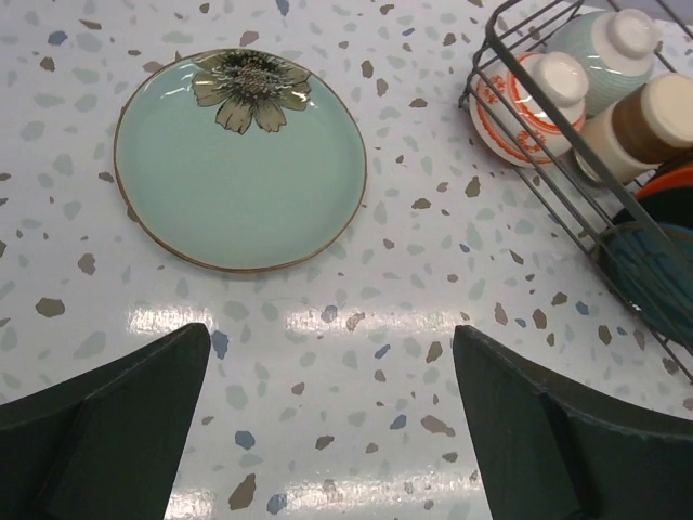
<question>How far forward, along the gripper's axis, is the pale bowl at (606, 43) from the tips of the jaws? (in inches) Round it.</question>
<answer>13 in</answer>
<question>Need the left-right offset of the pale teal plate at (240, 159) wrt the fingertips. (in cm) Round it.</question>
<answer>9 cm to the left</answer>
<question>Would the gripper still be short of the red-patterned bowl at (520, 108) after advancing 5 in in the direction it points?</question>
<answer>Yes</answer>
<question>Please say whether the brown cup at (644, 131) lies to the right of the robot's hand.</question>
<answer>Yes</answer>
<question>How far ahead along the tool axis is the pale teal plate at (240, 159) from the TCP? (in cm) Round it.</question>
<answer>23 cm</answer>
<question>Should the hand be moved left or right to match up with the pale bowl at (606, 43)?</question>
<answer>Right</answer>
